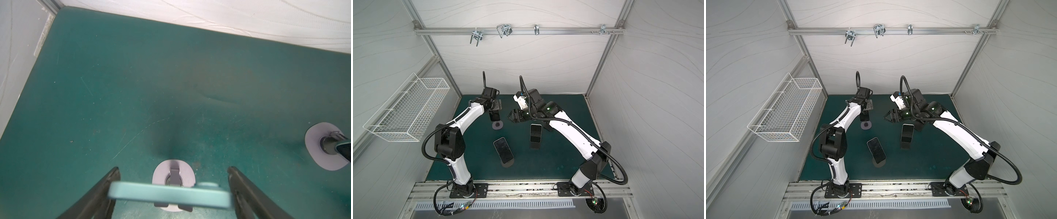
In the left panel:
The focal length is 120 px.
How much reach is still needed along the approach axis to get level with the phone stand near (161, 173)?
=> 9.7 centimeters
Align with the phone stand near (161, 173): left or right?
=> left
